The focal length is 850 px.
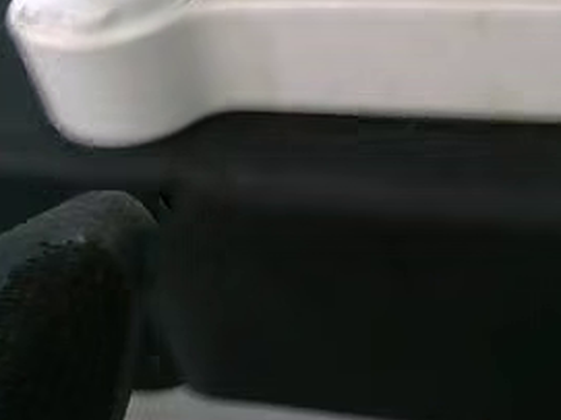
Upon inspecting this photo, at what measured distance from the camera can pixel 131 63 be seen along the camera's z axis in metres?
0.200

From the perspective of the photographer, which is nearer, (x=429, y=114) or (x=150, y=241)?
(x=150, y=241)

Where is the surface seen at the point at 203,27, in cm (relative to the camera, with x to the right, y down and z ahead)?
(-1.8, -4.3, 19.9)

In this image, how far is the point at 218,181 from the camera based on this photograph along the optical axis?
203 millimetres

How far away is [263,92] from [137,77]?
3.1 cm

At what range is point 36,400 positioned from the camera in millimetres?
73

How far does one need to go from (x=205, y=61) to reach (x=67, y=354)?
137 millimetres

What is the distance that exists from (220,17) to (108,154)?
44mm

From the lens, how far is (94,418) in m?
0.082

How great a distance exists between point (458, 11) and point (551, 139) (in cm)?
3.8

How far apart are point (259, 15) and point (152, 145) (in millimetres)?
44

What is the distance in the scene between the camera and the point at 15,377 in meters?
0.071

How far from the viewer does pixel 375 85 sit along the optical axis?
19.9 centimetres

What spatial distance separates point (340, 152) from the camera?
0.658 ft

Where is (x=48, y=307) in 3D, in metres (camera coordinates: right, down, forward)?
(-0.021, 0.008, 0.078)

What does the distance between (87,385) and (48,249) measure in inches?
0.53

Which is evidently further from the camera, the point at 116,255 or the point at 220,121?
the point at 220,121

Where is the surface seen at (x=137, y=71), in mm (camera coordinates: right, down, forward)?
(-34, -33, 202)

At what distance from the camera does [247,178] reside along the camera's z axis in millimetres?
201

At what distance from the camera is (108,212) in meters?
0.095
